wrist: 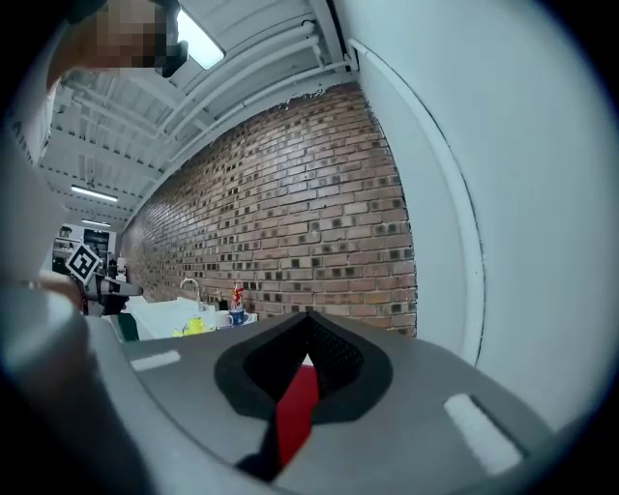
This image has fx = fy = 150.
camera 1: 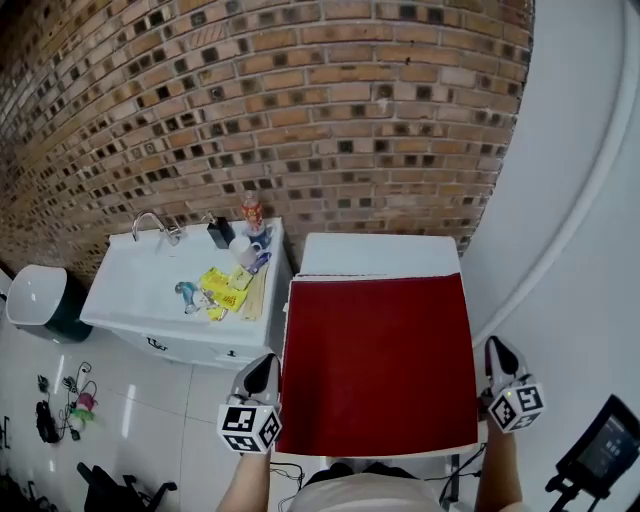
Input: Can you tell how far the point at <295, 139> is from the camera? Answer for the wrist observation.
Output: The depth is 86.3 centimetres.
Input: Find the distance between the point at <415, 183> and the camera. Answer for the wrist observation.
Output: It's 47.5 centimetres away.
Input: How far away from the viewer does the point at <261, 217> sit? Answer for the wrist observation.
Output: Approximately 86.5 centimetres.
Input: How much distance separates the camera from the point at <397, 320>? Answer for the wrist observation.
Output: Somewhere near 56.0 centimetres.
